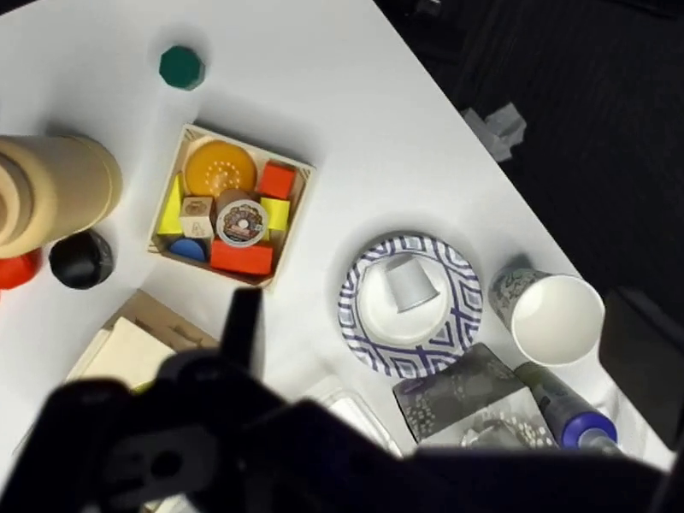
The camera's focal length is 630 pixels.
1. What distance is the small white cup at pixel column 549, row 304 from the camera at in cm? No need to be exact. Answer in a sentence.
The small white cup at pixel column 549, row 304 sits 61 cm from the camera.
2. Camera-to-patterned plate range in cm? No need to be exact. Answer in a sentence.
The patterned plate has a depth from the camera of 67 cm.
3. Is the patterned plate more than 40 cm wide, edge to edge?
Nope.
4. In three-dimensional space, how far apart are the patterned plate at pixel column 400, row 360 and the small white cup at pixel column 549, row 304 in cm? No need to be exact. Answer in a sentence.
As the crow flies, the patterned plate at pixel column 400, row 360 to the small white cup at pixel column 549, row 304 is 16 cm.
